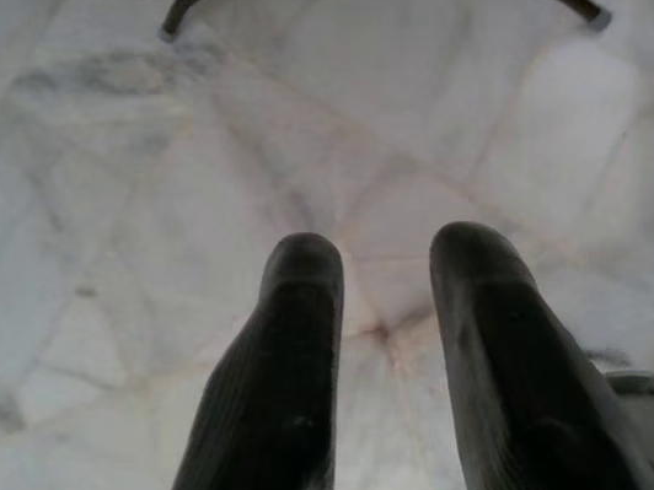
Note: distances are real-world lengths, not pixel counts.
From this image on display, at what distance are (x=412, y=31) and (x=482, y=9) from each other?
3.89 inches

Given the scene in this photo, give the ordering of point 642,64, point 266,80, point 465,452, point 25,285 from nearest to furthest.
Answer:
point 465,452
point 642,64
point 266,80
point 25,285

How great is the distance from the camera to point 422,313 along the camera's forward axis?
65.2 cm

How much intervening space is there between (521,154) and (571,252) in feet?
0.46

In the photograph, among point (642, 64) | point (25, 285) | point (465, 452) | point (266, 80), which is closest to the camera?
point (465, 452)

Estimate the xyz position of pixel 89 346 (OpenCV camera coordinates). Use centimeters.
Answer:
(-36.1, 15.5, 78.5)

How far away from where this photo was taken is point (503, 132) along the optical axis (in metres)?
0.65

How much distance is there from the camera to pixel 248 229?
0.72m

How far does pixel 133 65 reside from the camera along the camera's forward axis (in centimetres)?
81.9

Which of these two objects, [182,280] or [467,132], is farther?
[182,280]

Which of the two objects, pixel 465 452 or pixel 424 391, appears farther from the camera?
pixel 424 391

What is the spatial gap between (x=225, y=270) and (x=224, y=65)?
0.31 meters

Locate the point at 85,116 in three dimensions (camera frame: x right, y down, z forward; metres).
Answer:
(-0.395, -0.212, 0.837)

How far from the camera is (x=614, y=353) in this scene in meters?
0.59

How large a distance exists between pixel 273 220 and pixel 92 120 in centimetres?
36.9

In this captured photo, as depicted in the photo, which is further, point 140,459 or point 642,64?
point 140,459

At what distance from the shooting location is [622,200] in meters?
0.60

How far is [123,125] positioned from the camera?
0.81 metres

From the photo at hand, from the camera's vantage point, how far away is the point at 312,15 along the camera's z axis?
738 millimetres

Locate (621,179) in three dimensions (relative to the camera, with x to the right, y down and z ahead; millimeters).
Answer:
(369, -82, 606)

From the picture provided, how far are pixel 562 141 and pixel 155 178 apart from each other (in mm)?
585

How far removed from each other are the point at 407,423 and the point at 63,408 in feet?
1.73

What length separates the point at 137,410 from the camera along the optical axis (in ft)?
2.47
